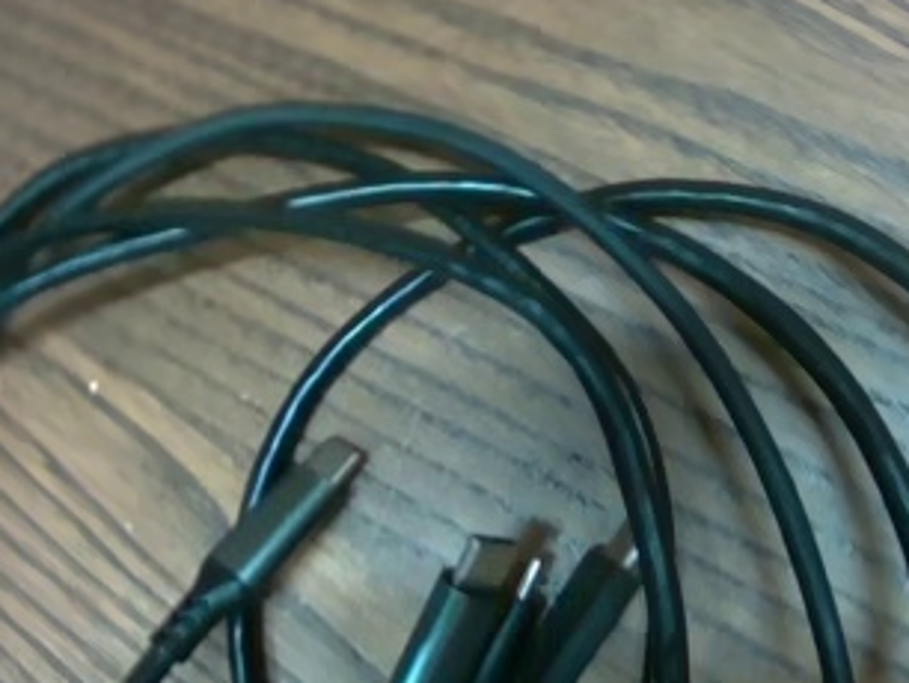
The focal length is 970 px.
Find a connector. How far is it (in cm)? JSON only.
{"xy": [491, 574], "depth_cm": 14.7}
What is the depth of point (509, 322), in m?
0.17
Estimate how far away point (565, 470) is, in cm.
16.1
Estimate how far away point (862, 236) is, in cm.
15.3
